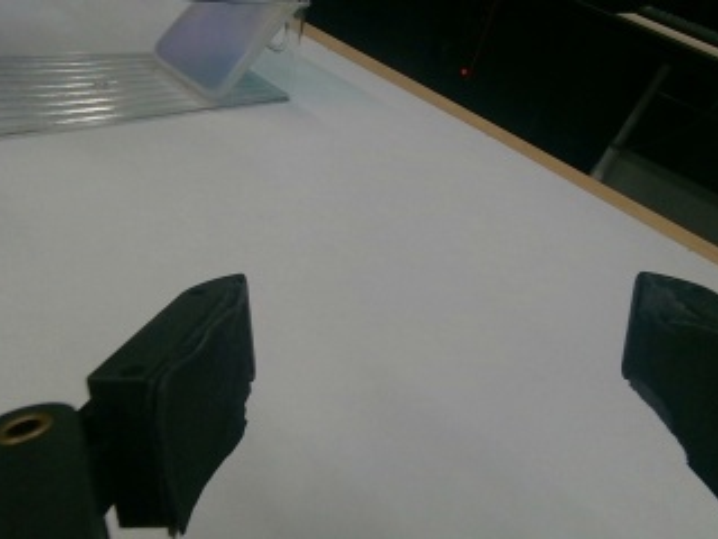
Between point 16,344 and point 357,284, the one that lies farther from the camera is point 357,284.
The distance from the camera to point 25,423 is 64 mm.
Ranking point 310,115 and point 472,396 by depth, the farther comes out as point 310,115.
